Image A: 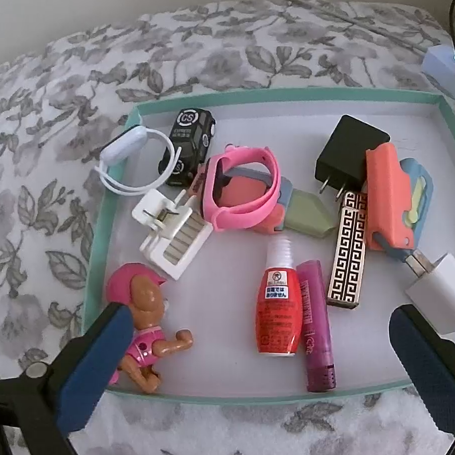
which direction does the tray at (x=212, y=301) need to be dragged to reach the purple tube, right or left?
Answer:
right
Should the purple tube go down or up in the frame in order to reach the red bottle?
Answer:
up
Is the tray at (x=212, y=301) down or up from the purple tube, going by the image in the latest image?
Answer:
up
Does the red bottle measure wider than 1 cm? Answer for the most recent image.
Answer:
yes
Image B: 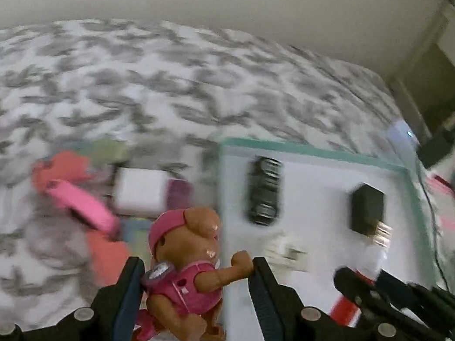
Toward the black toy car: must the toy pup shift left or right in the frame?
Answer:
right
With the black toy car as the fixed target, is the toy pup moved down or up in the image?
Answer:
up
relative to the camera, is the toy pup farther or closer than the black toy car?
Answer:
closer
